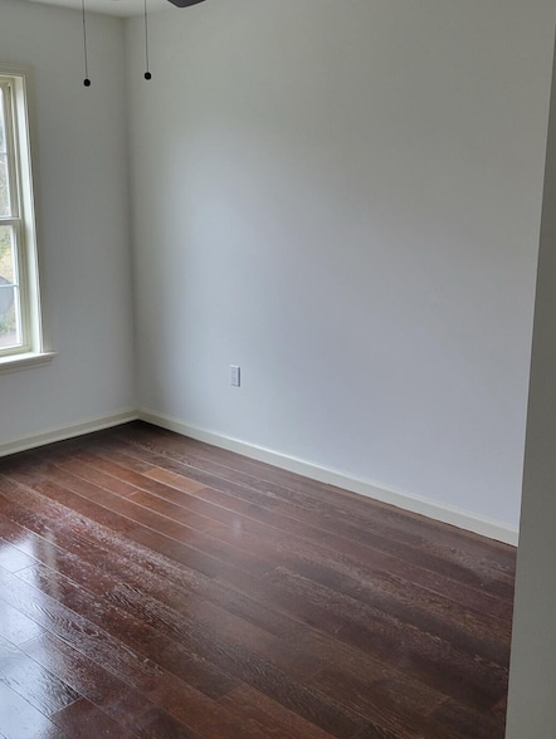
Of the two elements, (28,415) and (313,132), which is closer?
(313,132)

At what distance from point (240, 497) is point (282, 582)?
2.96 feet

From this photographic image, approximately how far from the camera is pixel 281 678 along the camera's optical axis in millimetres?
2567

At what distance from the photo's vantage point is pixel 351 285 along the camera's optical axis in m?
3.89

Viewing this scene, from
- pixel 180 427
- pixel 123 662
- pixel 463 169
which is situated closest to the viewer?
pixel 123 662

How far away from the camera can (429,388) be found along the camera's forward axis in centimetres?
368

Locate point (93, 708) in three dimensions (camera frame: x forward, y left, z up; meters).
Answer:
(2.41, 0.58, -1.06)

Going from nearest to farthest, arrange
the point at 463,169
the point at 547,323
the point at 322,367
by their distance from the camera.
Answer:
1. the point at 547,323
2. the point at 463,169
3. the point at 322,367

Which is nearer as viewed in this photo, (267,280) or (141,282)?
(267,280)

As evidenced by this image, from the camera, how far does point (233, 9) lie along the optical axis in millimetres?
4109

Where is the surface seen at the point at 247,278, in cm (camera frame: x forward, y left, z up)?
(439, 18, 53)

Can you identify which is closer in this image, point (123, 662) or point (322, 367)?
point (123, 662)

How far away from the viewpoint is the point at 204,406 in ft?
15.9

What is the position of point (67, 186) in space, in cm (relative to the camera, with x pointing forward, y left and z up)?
(463, 128, 111)

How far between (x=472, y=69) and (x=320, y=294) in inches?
52.6

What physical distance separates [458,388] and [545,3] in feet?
5.47

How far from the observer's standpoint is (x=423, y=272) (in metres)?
3.60

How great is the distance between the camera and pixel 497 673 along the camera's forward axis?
8.55ft

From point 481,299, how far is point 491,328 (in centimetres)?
14

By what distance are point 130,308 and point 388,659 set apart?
3164 millimetres

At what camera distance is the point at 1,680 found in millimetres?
2556

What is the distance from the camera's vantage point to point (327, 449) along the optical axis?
4184mm

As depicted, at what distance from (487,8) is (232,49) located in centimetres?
152
